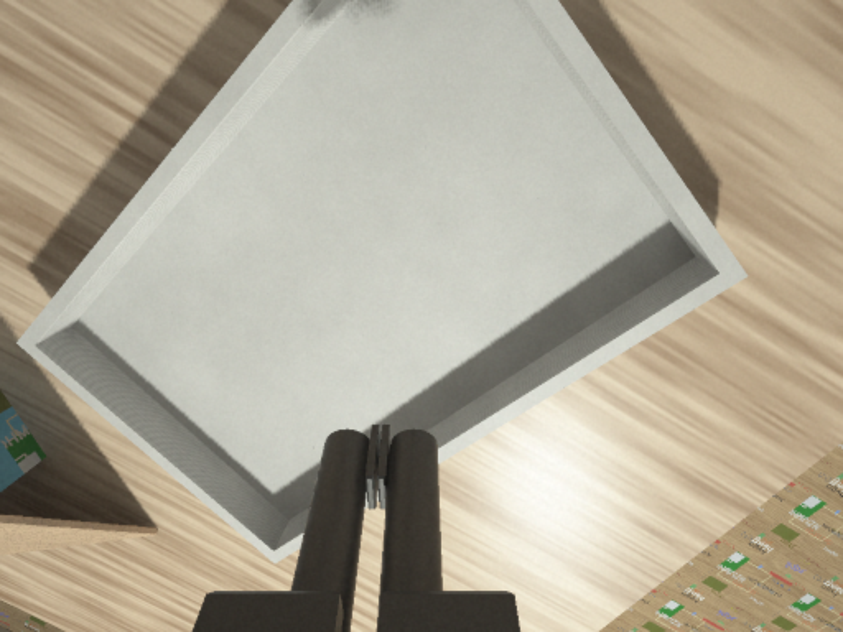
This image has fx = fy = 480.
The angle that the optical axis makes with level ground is 66 degrees.
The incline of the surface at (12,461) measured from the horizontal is 90 degrees.
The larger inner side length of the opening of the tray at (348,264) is 10.0 inches.
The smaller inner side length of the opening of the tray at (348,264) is 6.2 inches.
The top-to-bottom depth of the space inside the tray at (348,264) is 0.9 inches.
